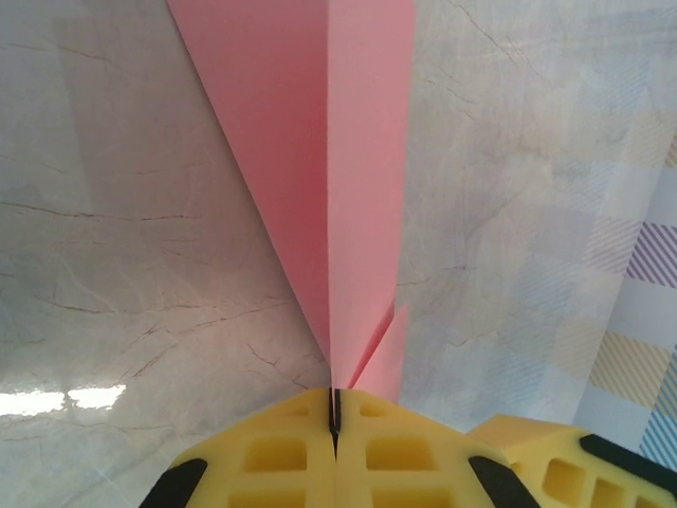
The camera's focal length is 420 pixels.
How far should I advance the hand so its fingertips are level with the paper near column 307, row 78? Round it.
3 in
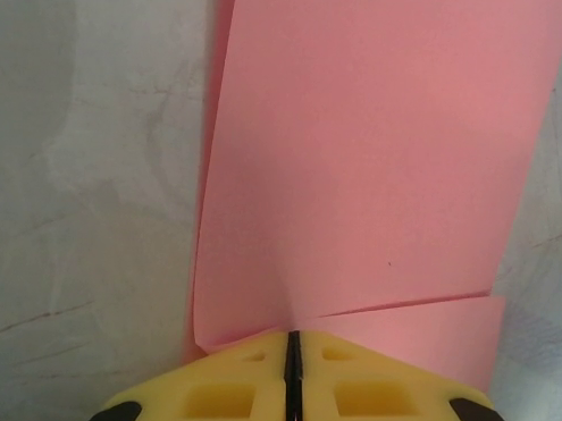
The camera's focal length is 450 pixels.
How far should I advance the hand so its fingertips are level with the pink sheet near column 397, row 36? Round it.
1 in
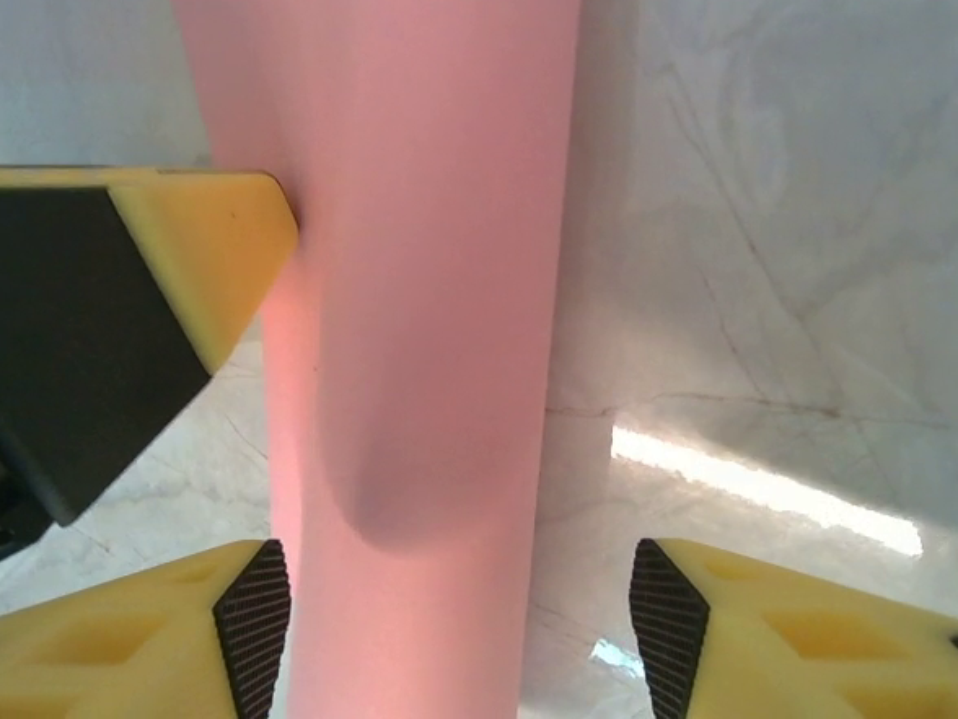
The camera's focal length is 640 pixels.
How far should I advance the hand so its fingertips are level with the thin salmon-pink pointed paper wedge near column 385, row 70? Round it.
2 in
